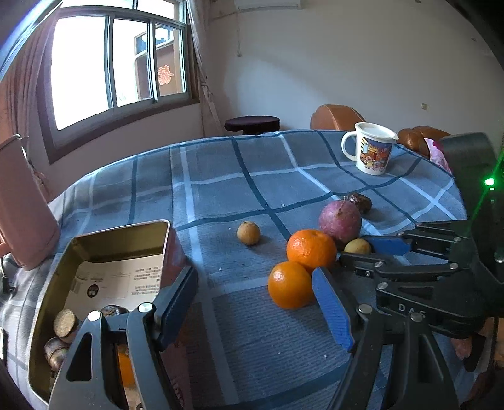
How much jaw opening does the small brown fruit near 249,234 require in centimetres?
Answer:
2.5 centimeters
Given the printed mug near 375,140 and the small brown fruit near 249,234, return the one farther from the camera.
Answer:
the printed mug
